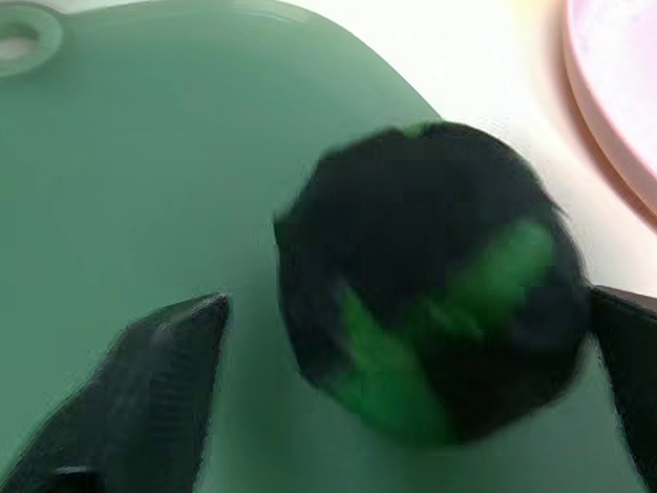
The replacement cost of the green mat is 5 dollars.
What is the true 3D distance from the dark green-black ball at x=431, y=295 to point x=509, y=78? Answer: 14.2 cm
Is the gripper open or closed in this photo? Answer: The gripper is open.
What's the z-distance of the dark green-black ball at x=431, y=295 from the camera? Answer: 7.9 cm
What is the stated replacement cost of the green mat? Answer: The stated replacement cost is 5 dollars.
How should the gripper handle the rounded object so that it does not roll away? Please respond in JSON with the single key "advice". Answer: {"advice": "Centre the object between the fingers and close them slowly and evenly from opposite sides."}
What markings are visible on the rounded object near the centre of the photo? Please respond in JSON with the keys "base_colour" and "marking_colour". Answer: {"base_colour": "black", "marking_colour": "green"}
camera-to-point x=509, y=78 minus camera-to-point x=481, y=258? Answer: 11.2 cm
Estimate how far point x=530, y=31 lies from point x=448, y=348 in the physical scene. Answer: 17.2 cm
